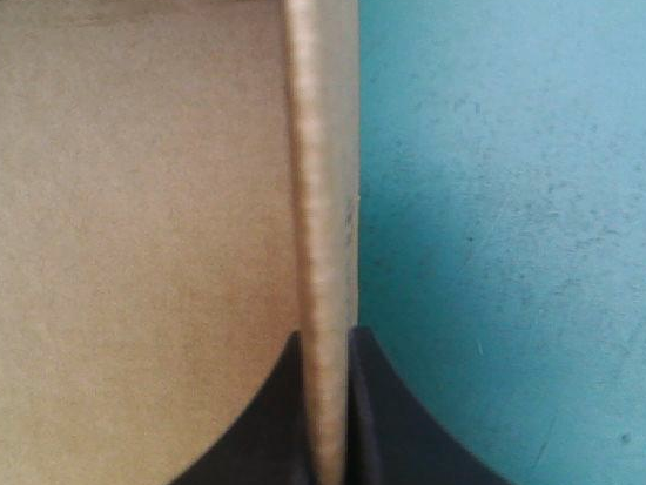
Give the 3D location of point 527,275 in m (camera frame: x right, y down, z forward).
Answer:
(0.104, 0.017, 0.297)

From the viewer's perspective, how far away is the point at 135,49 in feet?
0.546

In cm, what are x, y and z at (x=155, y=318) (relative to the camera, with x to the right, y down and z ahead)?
(-5.2, 2.4, 18.3)

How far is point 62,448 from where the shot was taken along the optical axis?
19.9 centimetres

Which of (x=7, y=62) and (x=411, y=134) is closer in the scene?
(x=7, y=62)

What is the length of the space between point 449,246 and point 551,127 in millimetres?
80

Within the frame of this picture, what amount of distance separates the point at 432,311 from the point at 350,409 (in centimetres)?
22.5

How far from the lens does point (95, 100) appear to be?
0.561 ft

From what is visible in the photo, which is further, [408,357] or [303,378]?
[408,357]

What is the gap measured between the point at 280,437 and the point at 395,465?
0.017m

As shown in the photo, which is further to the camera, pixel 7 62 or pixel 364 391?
pixel 7 62

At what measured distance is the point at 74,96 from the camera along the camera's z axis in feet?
0.563

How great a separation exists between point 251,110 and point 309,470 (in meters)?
0.115

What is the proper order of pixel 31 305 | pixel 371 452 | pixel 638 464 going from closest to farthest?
1. pixel 371 452
2. pixel 31 305
3. pixel 638 464

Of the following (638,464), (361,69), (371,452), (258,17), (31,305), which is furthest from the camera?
(361,69)

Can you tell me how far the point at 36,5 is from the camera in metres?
0.168

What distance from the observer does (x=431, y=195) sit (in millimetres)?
315

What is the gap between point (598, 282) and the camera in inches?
11.33

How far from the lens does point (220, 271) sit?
6.95 inches

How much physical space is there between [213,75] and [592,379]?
0.761ft

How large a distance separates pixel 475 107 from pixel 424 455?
26.4 centimetres

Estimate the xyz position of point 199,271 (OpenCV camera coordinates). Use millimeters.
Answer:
(-38, 9, 178)

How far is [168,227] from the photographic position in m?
0.176
